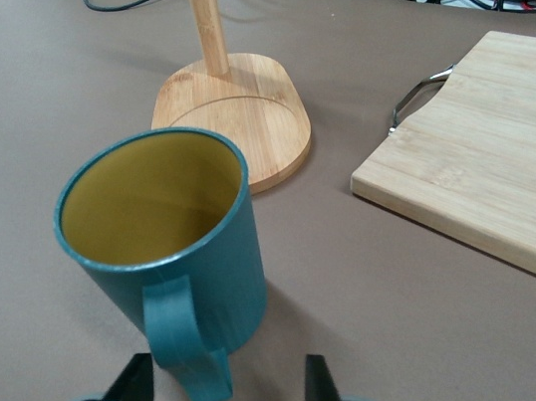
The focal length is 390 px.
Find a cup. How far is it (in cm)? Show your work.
Location: (154, 215)
Endpoints: (109, 148), (256, 328)
Span in the image = sqrt((256 - 109)**2 + (328 - 148)**2) = 232 px
Physical span ~ 12.0 cm
Distance from the camera = focal length * physical span / span in the image = 390 * 12.0 / 232 = 20.2 cm
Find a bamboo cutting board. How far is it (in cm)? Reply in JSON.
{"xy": [473, 166], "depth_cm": 25.2}
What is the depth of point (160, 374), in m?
0.210
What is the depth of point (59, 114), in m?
0.414
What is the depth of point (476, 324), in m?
0.201
